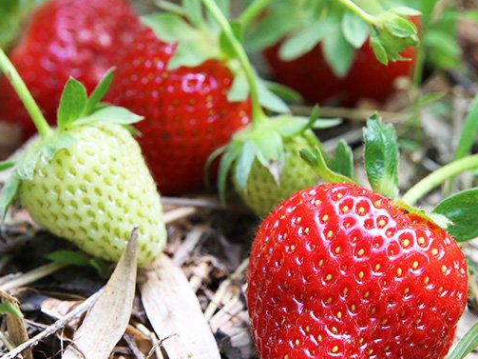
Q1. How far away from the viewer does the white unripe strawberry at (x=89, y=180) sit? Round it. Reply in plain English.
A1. Maybe 9 inches.

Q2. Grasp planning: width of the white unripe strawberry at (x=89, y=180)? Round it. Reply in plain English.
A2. roughly 1 inch

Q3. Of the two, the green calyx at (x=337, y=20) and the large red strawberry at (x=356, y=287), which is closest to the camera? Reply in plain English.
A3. The closer one is the large red strawberry.

